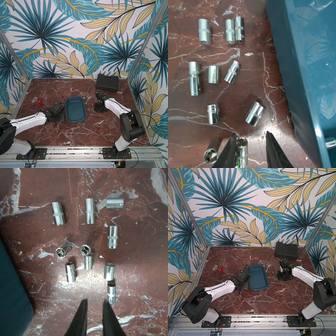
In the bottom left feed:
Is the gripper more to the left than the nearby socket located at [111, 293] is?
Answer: yes
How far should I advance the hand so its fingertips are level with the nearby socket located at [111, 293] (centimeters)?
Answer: 3.2 cm
